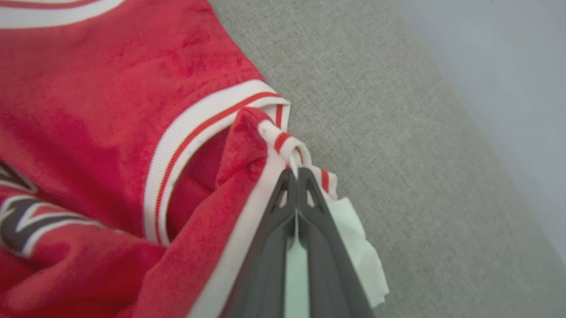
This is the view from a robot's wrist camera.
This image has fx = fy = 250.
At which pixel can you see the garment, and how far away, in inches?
<97, 108>, 4.3 inches
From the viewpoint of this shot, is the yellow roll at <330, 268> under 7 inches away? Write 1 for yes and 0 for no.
no yellow roll in view
